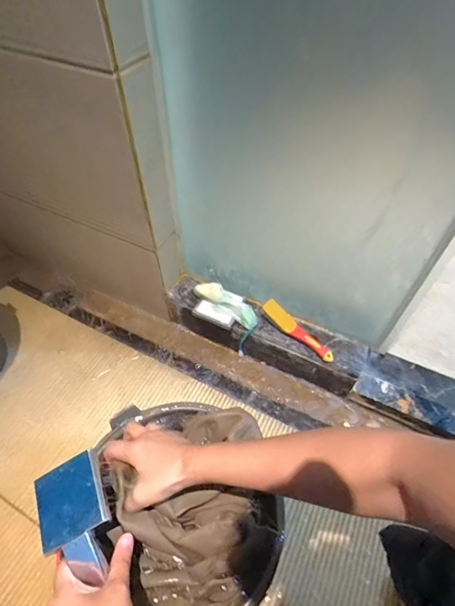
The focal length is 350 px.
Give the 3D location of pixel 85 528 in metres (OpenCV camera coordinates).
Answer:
(-0.146, 0.233, 0.360)

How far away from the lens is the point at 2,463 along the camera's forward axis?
2.040 feet

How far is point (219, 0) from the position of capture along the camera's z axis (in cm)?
42.0

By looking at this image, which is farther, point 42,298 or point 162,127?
point 42,298

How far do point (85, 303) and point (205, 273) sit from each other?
0.33m

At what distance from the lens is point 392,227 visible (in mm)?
477

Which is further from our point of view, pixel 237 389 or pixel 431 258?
pixel 237 389

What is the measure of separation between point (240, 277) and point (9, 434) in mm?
529

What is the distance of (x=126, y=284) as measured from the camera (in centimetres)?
87.3

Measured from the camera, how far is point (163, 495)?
0.39 metres

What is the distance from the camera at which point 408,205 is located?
0.44 m

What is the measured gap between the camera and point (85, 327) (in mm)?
801

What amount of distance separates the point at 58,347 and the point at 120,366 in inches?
5.87

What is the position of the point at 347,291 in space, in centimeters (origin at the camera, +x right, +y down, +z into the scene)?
(20.7, -2.1, 60.1)

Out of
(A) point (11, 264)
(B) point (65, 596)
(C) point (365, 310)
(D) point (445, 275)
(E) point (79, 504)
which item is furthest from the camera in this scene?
(A) point (11, 264)

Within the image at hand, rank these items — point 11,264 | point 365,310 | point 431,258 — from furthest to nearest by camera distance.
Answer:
1. point 11,264
2. point 365,310
3. point 431,258

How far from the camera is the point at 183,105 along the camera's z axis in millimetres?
528

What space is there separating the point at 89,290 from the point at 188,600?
0.69 meters

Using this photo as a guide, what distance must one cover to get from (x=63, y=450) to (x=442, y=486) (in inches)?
24.19

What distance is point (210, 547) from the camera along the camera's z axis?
0.38 meters

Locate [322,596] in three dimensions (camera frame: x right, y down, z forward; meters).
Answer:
(0.139, 0.432, 0.513)

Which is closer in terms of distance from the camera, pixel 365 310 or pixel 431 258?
pixel 431 258

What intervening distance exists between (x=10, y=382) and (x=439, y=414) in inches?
32.92
